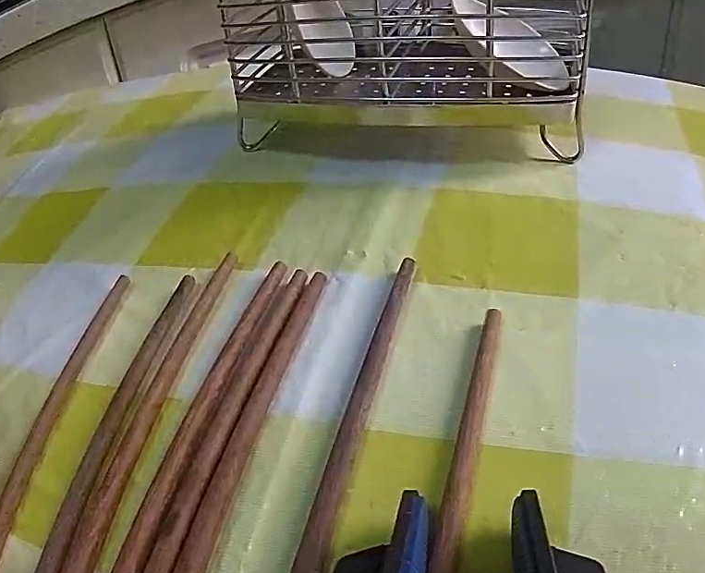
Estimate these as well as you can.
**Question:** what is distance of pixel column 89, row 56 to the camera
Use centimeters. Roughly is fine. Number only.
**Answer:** 48

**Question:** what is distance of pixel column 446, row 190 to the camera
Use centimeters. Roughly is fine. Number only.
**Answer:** 23

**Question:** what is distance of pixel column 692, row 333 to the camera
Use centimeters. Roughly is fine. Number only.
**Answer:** 16

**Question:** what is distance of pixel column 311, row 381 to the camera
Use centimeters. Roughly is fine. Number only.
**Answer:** 17

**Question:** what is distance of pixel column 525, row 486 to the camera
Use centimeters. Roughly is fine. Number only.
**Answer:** 13

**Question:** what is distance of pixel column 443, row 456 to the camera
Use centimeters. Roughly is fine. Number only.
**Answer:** 14

